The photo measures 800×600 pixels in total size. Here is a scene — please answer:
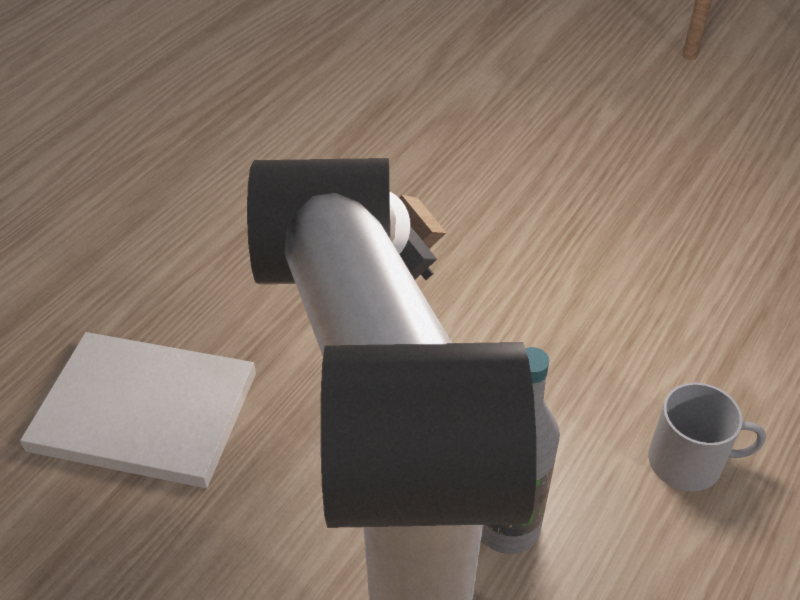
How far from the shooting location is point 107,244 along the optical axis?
56.05 inches

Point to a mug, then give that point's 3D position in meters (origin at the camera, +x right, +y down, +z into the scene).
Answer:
(700, 423), at (0.368, 0.151, 1.162)

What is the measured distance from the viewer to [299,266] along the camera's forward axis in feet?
2.311

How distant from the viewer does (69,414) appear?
3.871 feet

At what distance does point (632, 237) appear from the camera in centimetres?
142.7

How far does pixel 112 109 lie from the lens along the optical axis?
1.656m

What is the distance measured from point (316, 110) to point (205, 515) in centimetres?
79.8

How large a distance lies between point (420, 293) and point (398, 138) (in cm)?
98.4

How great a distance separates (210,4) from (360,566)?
1.261m

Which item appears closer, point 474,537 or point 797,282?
point 474,537

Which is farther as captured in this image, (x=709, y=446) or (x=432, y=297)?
(x=432, y=297)

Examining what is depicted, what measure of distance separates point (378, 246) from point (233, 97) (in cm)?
108.2

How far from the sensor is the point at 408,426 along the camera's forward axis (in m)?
0.501

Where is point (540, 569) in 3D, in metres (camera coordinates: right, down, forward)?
(0.157, 0.302, 1.061)

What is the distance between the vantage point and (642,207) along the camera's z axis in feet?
4.831

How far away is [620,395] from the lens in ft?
4.020

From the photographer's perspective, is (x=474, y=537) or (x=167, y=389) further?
(x=167, y=389)

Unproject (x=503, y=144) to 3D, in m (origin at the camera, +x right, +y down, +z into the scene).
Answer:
(0.173, -0.259, 1.582)
